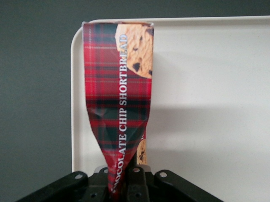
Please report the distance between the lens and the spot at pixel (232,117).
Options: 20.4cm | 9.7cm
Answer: 20.4cm
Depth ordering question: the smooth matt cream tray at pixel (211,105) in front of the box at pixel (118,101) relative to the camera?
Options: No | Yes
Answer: No
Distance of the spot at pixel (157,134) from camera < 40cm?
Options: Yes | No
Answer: Yes
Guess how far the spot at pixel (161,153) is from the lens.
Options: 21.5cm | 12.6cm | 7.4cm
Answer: 21.5cm
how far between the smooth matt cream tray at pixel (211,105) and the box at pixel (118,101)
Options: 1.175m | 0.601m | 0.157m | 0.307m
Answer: 0.157m
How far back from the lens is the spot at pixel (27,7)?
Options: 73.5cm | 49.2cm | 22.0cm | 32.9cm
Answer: 22.0cm
